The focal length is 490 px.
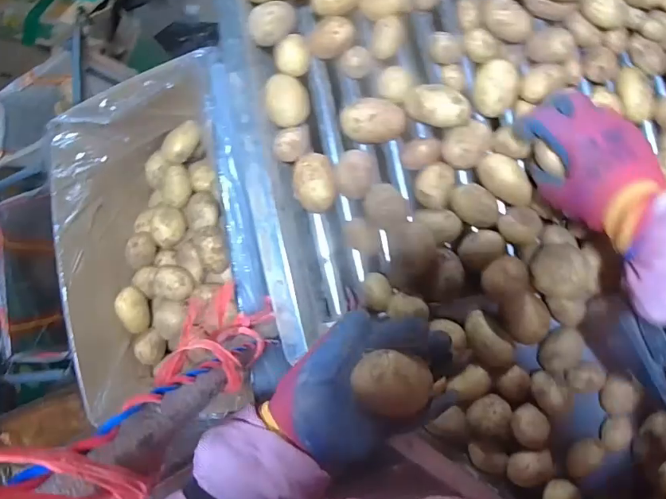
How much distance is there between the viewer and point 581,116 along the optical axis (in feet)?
1.099

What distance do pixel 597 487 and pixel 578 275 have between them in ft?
0.822

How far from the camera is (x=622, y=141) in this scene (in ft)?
1.036

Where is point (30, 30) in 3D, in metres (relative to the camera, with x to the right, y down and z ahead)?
(-0.704, -0.522, 0.891)

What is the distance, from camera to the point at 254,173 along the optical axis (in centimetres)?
46.8

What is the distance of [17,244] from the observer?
77.4cm

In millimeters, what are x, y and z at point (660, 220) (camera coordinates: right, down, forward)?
(218, -26, 278)

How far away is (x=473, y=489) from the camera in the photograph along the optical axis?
427 millimetres

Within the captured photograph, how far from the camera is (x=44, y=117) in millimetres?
888

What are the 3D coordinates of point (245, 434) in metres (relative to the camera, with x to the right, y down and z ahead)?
(-0.067, 0.134, 0.340)

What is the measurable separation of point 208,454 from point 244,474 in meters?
0.035

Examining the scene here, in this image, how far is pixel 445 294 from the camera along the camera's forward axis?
0.451 metres

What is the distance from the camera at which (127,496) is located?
144 mm

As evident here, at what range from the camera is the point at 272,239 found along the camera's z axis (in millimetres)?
465
